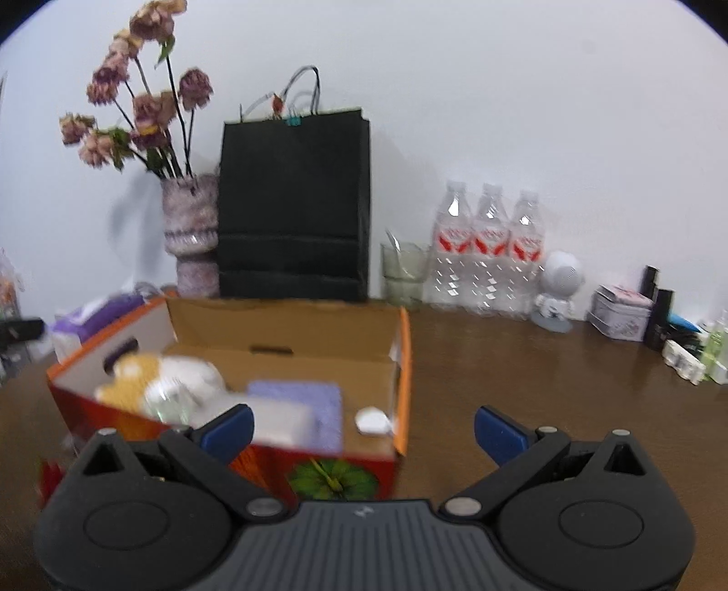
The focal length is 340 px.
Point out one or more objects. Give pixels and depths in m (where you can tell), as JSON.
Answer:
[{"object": "white figurine", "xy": [558, 291], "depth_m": 0.512}, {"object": "purple cloth", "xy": [319, 400]}, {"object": "glass", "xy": [403, 273]}, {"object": "small tin", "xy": [621, 312], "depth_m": 0.480}, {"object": "yellow-and-white plush toy", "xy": [137, 380], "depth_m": 0.260}]

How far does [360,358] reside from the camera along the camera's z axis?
0.412 m

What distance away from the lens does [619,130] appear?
414mm

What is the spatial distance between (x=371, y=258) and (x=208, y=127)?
45.1 cm

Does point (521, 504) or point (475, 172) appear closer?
point (521, 504)

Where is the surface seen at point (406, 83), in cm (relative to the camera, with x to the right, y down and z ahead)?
(7.0, -42.5, 47.4)

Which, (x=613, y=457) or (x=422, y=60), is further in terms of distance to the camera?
(x=422, y=60)

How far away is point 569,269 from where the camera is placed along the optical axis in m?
0.485

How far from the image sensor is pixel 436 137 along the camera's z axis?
0.509 meters

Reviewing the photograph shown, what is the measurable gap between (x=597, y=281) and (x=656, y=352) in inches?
7.31

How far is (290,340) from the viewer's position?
0.415 meters

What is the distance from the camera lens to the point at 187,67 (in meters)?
0.501

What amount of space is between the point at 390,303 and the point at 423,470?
1.204 ft

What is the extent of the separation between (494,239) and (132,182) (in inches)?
33.11

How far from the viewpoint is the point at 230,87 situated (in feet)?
1.698

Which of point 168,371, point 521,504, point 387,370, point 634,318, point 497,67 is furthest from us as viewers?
point 634,318

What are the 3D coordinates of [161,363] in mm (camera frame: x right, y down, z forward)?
(-202, 36, 288)

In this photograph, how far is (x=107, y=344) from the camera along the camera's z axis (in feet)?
0.977
